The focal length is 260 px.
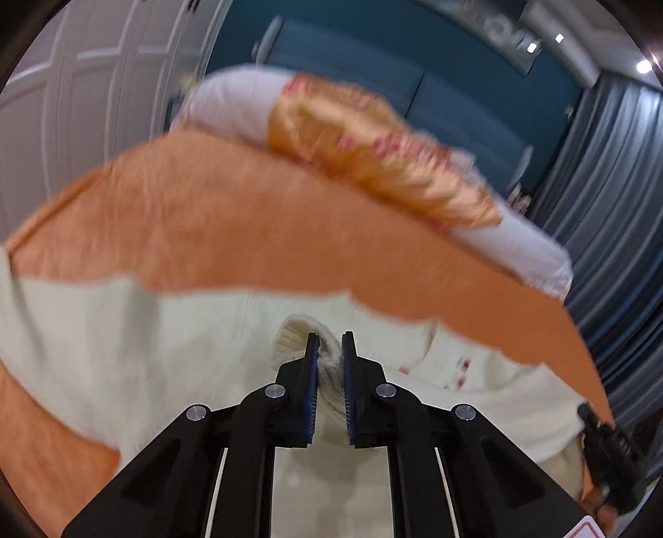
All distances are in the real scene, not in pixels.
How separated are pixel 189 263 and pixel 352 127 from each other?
54.3cm

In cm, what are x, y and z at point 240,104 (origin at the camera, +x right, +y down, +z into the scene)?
(-26.5, -49.0, 57.4)

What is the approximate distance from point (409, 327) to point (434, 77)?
5.113ft

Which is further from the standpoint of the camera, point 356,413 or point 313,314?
point 313,314

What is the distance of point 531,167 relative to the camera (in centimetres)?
136.1

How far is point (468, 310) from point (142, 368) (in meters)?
0.543

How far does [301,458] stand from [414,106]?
5.359 feet

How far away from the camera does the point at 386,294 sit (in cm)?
40.9

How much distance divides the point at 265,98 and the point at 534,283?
1.157m

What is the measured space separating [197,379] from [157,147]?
581mm

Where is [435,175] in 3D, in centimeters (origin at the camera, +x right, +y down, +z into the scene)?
(28.4, -28.2, 63.2)

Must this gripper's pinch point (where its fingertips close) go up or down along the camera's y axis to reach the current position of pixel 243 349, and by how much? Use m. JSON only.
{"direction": "down", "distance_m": 0.034}

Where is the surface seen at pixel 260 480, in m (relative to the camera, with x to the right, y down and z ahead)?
(-0.016, 0.045, 0.042)

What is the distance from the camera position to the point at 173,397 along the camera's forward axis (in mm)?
163

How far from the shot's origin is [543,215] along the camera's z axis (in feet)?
4.618

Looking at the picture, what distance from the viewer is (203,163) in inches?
18.90

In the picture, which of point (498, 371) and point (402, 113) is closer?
point (498, 371)

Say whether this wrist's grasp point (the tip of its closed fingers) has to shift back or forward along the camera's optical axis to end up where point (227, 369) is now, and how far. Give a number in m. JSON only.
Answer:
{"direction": "forward", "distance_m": 0.075}

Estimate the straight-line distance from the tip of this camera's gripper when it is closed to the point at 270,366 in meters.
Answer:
0.123

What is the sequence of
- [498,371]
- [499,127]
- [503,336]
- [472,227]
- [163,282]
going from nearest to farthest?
[163,282] < [498,371] < [503,336] < [472,227] < [499,127]

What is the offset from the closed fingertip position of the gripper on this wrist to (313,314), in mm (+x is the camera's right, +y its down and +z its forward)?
(-22, 8, 162)

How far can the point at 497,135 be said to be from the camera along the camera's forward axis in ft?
4.044

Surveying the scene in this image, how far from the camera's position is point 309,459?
0.576 feet

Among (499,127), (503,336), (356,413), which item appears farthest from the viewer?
(499,127)

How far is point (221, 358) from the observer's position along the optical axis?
21.0cm

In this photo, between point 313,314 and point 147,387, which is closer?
point 147,387

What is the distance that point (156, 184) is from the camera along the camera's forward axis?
368mm
